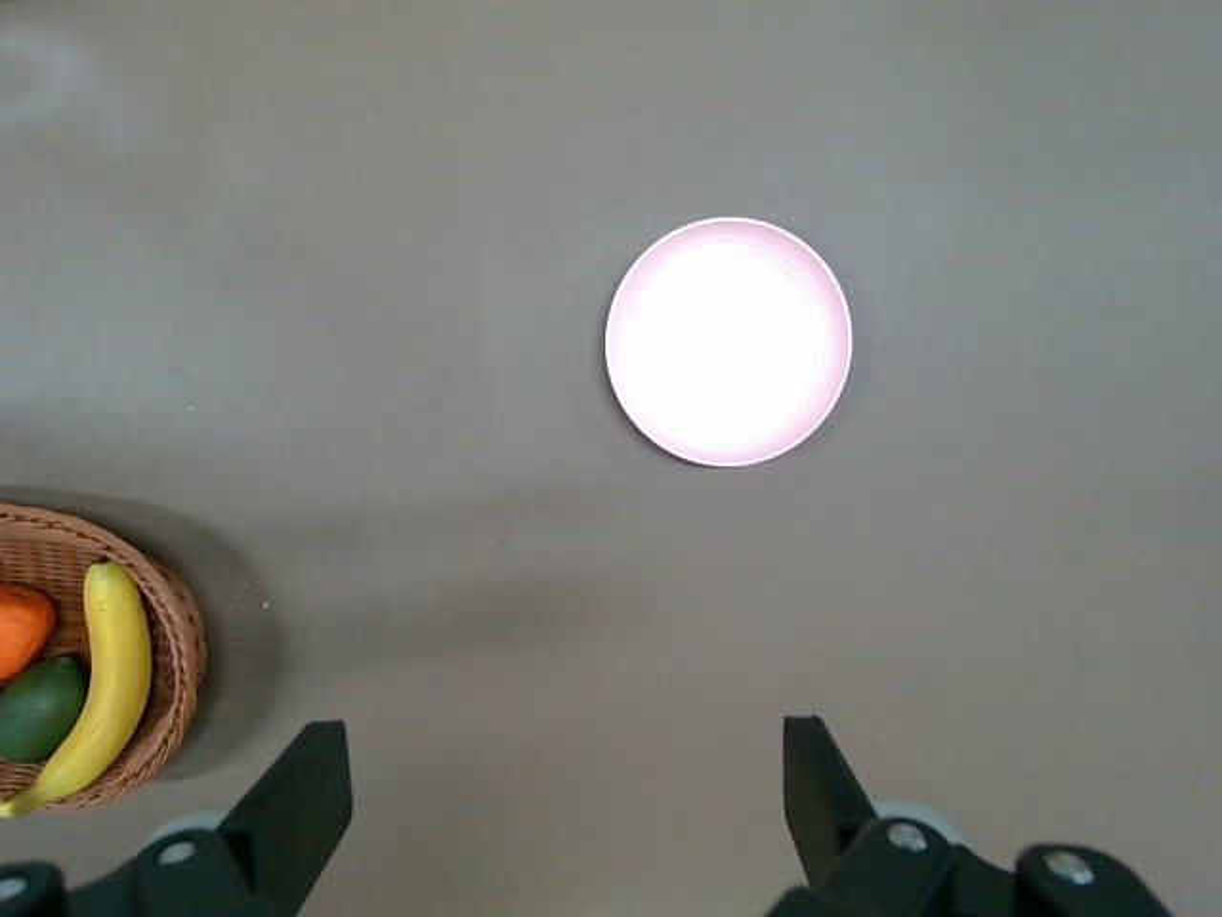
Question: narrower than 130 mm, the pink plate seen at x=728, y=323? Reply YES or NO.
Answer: NO

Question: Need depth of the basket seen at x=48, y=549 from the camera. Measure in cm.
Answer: Roughly 61.4 cm from the viewpoint.

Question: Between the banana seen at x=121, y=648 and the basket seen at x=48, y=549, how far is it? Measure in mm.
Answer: Somewhere around 113 mm.

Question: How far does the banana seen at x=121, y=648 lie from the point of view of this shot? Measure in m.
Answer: The banana seen at x=121, y=648 sits about 0.587 m away.

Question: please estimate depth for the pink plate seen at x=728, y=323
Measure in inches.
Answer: Close to 23.7 in.

